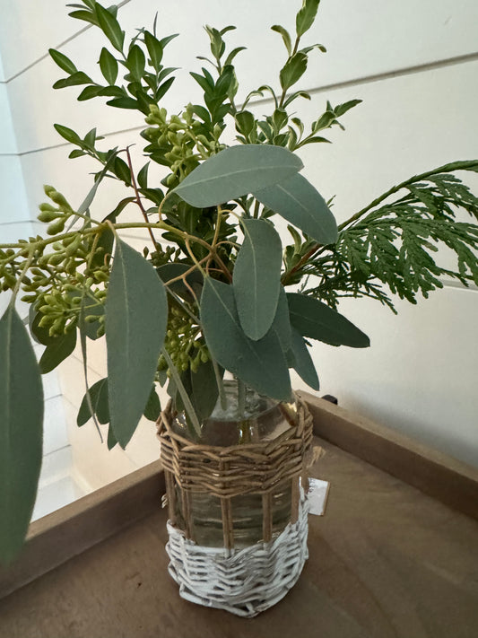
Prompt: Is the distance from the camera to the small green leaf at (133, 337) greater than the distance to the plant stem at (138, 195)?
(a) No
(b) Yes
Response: a

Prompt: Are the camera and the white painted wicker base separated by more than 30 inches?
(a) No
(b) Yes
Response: a

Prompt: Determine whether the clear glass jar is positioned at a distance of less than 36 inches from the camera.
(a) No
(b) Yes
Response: b

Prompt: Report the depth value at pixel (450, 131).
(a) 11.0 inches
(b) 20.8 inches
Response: b

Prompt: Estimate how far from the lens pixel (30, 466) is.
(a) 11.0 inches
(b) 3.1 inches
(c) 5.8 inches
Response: a

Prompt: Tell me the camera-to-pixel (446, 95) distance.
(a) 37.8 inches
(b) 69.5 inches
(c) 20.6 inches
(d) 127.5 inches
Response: c

